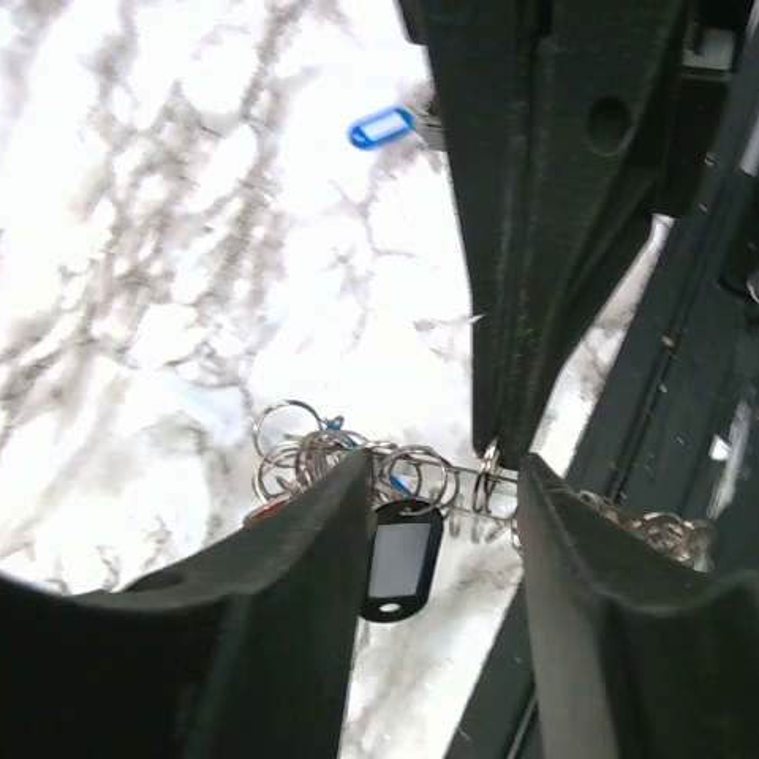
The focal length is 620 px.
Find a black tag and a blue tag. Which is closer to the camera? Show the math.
Black tag: at (408, 538), depth ≈ 16.4 cm
Blue tag: at (388, 125), depth ≈ 44.1 cm
Depths: 16.4 < 44.1
Closer to the camera: black tag
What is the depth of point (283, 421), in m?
0.370
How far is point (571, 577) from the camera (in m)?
0.077
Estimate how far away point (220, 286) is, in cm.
38.7
